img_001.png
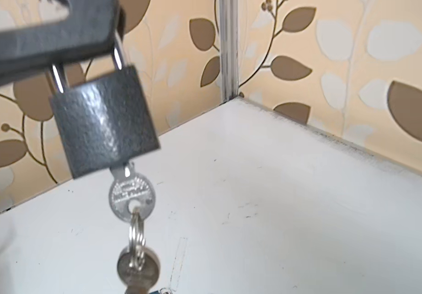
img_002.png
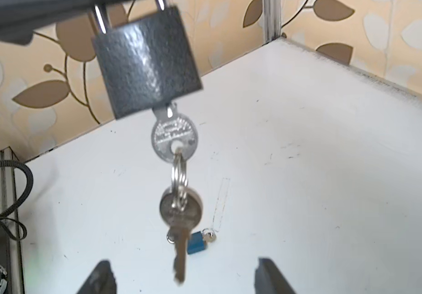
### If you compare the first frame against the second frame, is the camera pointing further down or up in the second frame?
down

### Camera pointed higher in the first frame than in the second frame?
yes

